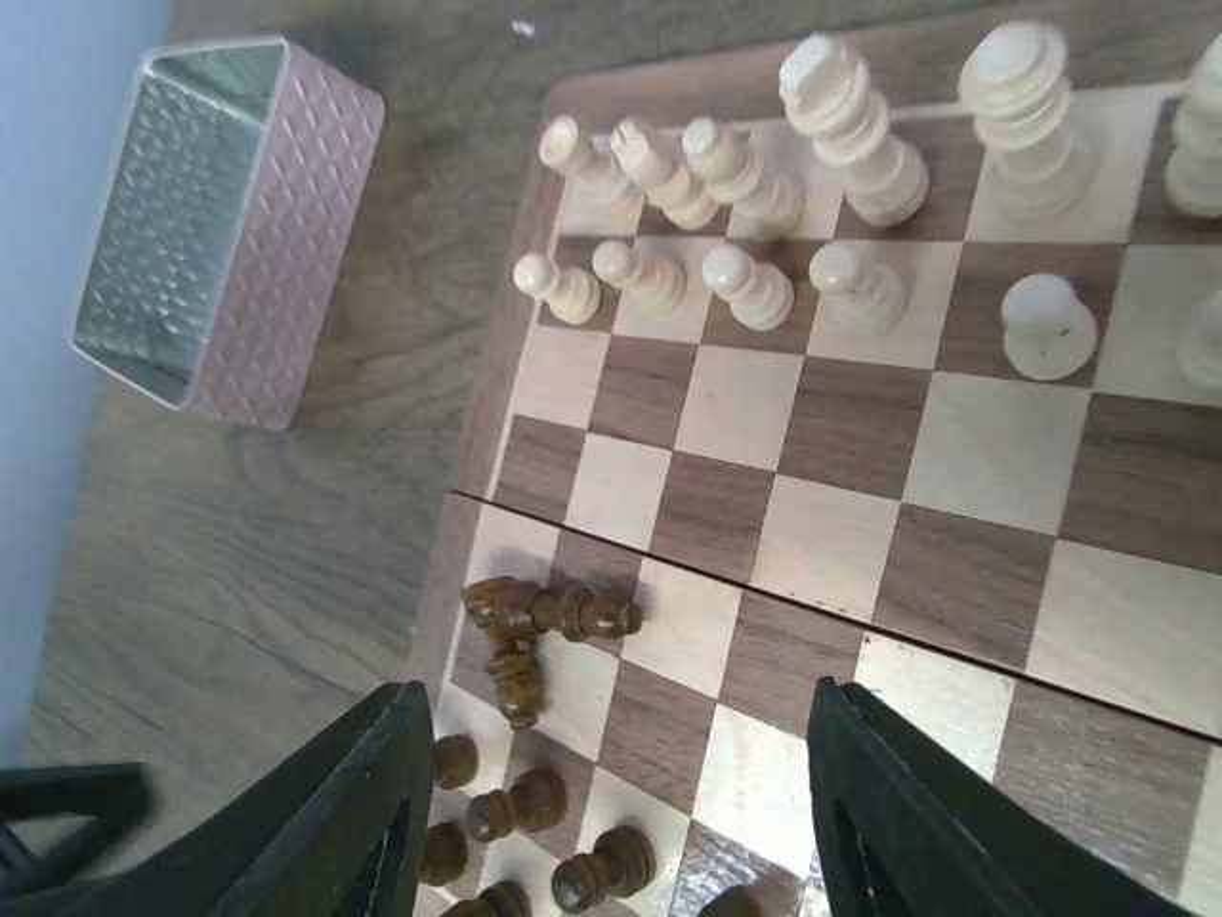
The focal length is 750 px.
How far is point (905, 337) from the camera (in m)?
0.169
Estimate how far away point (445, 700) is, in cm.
23.9
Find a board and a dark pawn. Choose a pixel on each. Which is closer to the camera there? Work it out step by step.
Board: at (888, 514), depth: about 16.5 cm
Dark pawn: at (531, 807), depth: about 19.9 cm
Compare the depths: 16.5 < 19.9
Closer to the camera: board
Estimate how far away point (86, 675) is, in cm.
46.3
